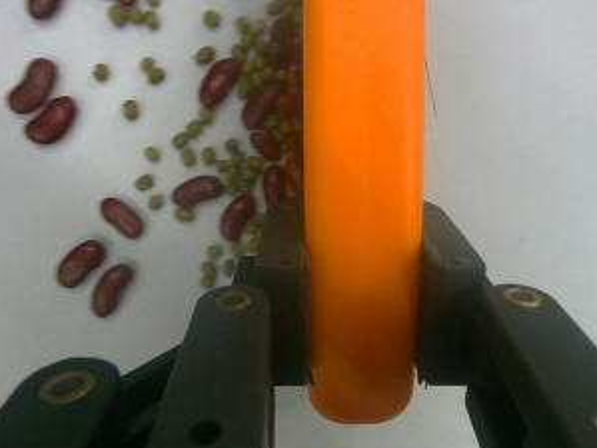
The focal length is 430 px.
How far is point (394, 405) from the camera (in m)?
0.087
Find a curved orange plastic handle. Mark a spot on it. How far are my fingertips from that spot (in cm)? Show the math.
Where the fingertips would meet: at (352, 271), depth ≈ 11.2 cm
Curved orange plastic handle: at (364, 33), depth ≈ 7.1 cm
Forward = object depth - fingertip depth = 7.1 - 11.2 = -4.1 cm
Right of the fingertips ≈ -0.1 cm
Down from the fingertips ≈ -4.2 cm
Distance = sqrt(forward^2 + right^2 + down^2) = sqrt((-4.1)^2 + (-0.1)^2 + (-4.2)^2) = 5.9 cm
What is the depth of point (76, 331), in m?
0.131
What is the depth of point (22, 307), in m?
0.128
